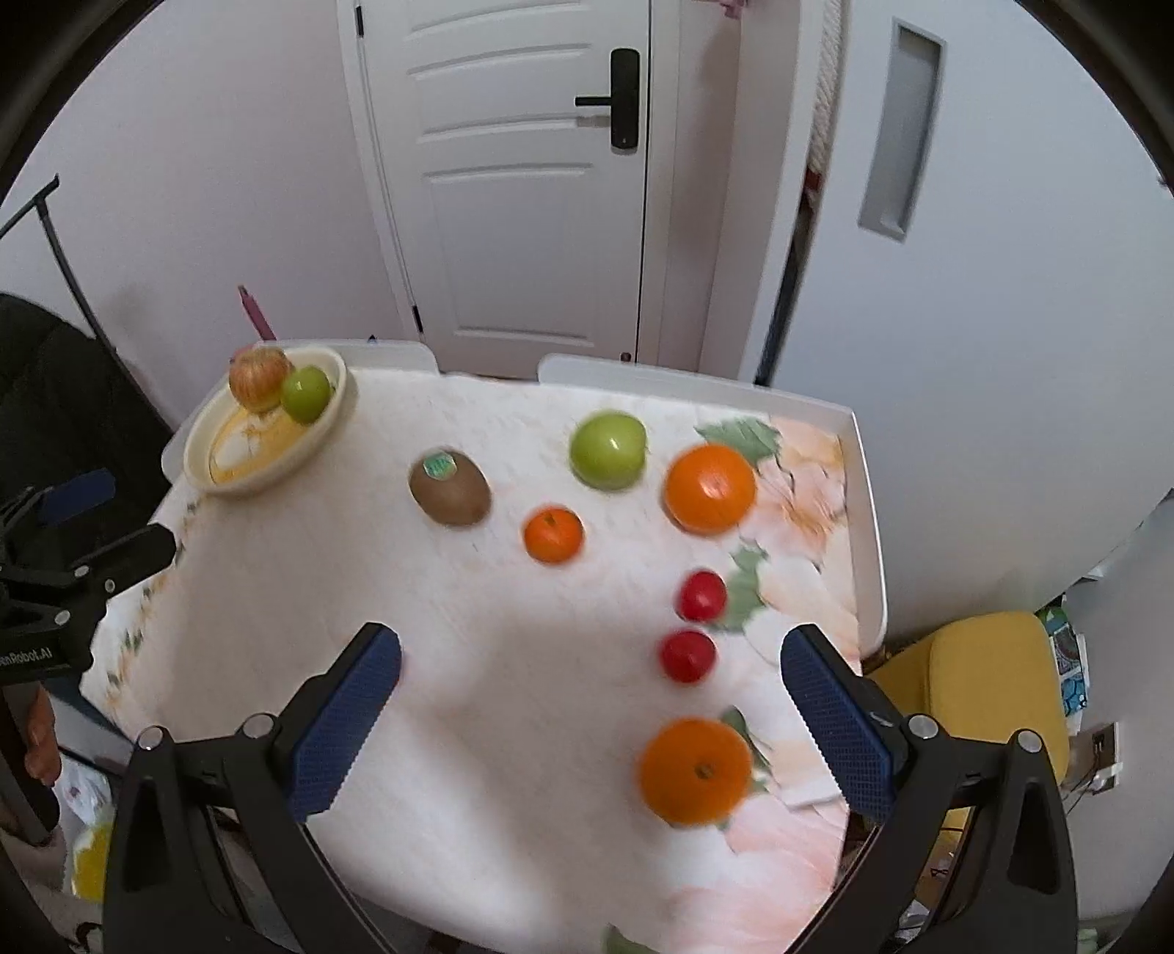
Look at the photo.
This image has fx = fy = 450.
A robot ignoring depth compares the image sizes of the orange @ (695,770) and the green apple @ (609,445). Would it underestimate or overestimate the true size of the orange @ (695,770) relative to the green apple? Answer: Overestimate.
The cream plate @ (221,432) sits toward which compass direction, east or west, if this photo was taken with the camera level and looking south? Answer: East.
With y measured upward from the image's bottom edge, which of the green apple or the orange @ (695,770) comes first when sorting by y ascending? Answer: The orange.
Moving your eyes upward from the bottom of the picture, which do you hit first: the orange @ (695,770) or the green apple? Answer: The orange.
